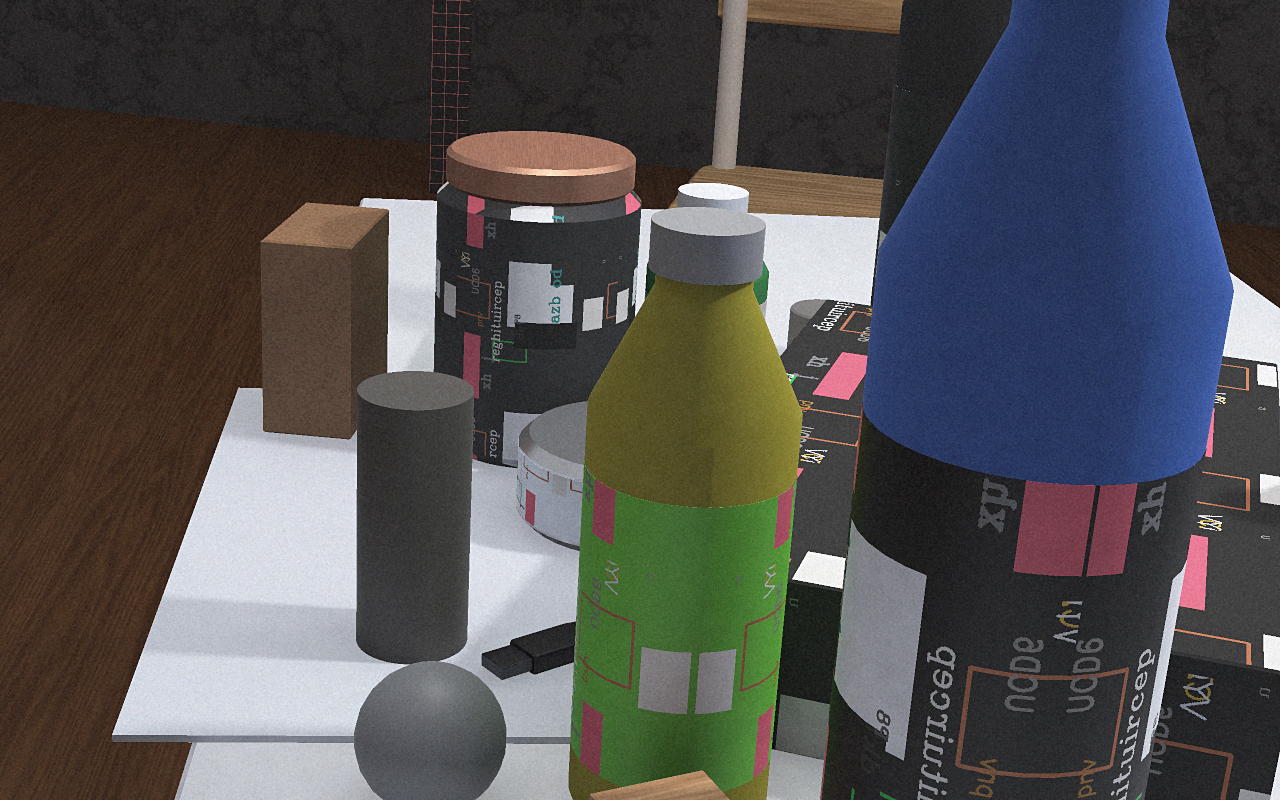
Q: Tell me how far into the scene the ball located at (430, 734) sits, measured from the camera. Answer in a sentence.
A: That's 19.1 inches.
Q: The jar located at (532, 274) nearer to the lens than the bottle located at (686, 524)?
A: No.
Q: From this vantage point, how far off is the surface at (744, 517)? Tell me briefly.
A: Somewhere near 18.4 inches.
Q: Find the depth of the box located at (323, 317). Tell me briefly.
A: 29.5 inches.
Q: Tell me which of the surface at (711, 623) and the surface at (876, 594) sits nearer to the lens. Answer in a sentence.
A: The closer one is the surface at (876, 594).
